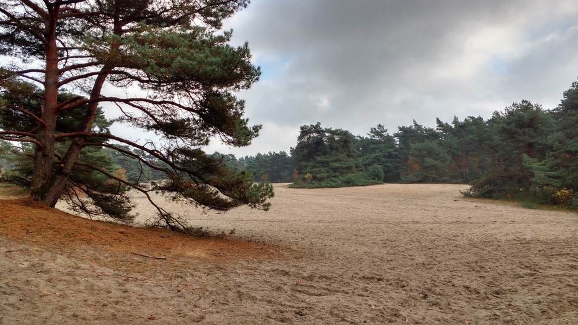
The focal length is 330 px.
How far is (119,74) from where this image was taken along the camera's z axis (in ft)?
24.1

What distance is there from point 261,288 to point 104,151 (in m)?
25.6

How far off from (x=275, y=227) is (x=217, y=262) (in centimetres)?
667

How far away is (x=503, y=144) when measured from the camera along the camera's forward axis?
2211cm

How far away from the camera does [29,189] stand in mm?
7789

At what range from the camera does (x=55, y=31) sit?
26.8 feet

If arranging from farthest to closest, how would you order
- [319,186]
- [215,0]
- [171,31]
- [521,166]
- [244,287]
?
[319,186]
[521,166]
[215,0]
[171,31]
[244,287]

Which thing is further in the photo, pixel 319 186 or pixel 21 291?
pixel 319 186

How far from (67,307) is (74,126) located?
23.6 feet

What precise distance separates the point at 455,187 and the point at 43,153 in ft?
105

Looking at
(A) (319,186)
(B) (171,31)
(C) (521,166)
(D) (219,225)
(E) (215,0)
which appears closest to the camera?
(B) (171,31)

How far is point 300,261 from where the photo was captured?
6.92m

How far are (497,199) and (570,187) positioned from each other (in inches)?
190

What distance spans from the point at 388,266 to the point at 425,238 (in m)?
3.91

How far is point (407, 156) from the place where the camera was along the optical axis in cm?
5359

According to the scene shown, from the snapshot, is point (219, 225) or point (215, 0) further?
point (219, 225)

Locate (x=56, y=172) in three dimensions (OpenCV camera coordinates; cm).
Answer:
(-547, 25, 772)

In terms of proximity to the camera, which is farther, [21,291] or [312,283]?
[312,283]

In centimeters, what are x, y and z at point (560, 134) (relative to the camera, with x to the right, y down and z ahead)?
(1428, -149, 1723)

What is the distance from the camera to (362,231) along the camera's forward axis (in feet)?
37.6

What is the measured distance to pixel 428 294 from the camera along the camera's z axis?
487 centimetres

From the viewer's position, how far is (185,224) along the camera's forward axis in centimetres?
931

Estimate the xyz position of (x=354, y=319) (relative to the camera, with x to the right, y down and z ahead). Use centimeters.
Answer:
(76, 183, 382)
